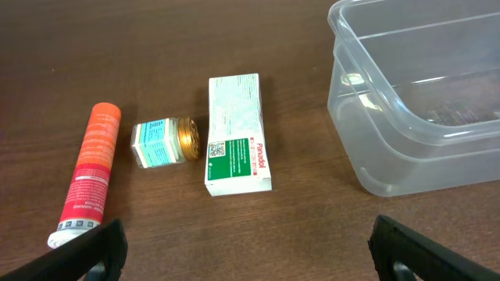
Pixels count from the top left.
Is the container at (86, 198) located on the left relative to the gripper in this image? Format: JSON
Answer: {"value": true}
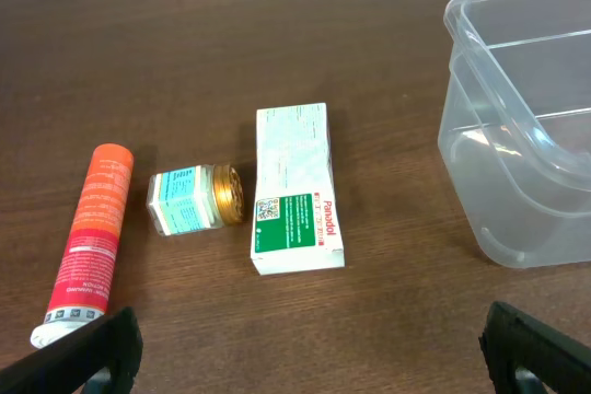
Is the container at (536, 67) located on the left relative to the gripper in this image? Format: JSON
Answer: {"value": false}
